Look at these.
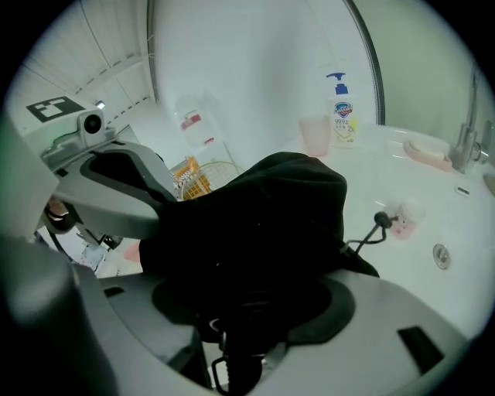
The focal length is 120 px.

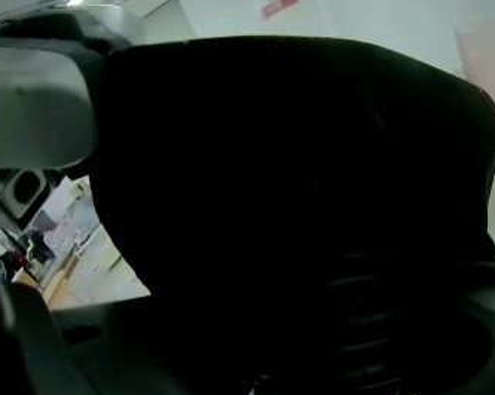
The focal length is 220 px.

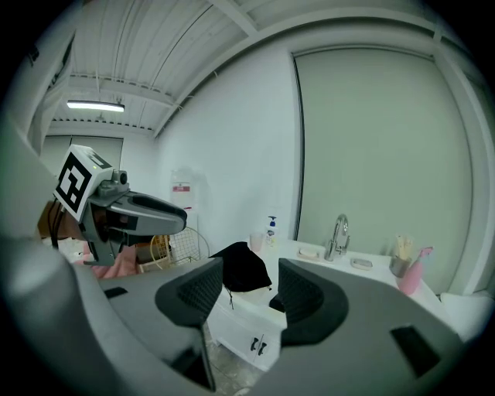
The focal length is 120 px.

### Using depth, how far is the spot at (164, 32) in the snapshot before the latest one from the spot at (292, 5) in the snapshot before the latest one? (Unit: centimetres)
326.0 cm

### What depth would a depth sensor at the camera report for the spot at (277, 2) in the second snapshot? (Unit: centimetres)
79.8 cm

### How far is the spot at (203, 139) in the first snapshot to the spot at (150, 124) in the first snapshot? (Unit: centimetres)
264.0 cm

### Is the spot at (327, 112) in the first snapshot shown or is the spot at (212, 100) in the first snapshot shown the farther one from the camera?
the spot at (212, 100) in the first snapshot shown

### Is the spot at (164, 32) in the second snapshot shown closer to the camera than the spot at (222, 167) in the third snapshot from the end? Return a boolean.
false

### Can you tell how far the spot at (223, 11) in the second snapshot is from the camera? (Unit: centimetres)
305.9 cm

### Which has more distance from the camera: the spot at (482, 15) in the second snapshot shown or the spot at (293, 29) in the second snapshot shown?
the spot at (293, 29) in the second snapshot shown

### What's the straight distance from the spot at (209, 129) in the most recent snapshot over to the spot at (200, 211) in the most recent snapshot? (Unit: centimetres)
96.3 cm

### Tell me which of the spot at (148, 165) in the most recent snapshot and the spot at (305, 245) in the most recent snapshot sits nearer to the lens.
the spot at (305, 245) in the most recent snapshot

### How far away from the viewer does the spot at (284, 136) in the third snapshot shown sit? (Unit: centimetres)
69.0 cm

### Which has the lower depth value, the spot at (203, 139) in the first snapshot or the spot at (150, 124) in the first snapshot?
the spot at (203, 139) in the first snapshot

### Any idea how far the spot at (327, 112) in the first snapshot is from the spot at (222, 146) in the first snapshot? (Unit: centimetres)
94.0 cm

